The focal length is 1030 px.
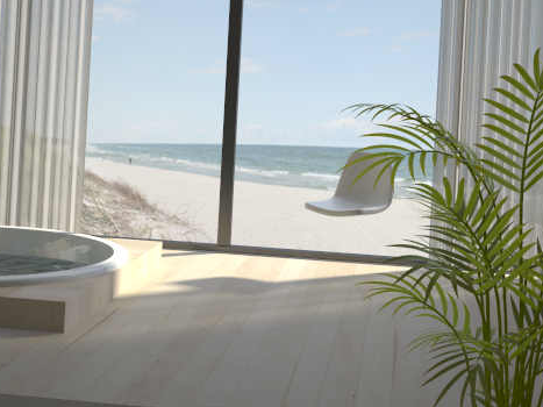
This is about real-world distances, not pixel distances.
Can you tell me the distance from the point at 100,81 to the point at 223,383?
1281 cm

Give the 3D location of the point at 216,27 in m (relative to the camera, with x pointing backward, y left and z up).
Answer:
(-16.22, 0.87, 2.80)

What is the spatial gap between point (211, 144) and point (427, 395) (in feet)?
42.7

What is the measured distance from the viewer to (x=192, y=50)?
53.2 feet

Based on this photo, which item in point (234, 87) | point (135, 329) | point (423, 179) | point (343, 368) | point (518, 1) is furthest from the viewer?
point (423, 179)

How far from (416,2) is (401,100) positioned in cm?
157

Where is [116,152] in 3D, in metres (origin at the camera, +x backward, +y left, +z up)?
(-16.16, 2.42, 0.79)

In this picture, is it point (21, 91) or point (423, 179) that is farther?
point (423, 179)

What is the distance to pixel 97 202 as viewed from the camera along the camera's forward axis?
16180 mm

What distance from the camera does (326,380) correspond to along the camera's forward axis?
373 cm

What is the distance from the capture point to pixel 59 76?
621cm

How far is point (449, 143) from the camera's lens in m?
2.54

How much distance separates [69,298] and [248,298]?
1.06 meters

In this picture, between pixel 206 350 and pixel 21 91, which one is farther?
pixel 21 91

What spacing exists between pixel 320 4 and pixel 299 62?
989 mm

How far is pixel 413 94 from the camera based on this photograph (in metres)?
16.2

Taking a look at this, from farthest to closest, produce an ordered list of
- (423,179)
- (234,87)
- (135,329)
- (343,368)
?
(423,179), (234,87), (135,329), (343,368)

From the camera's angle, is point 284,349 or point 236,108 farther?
point 236,108

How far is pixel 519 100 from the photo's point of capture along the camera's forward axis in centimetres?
221

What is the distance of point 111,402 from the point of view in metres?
3.36

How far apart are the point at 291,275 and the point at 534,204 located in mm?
1464

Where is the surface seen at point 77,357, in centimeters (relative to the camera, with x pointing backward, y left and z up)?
(-386, 71, -56)

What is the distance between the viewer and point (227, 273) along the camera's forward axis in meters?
5.63
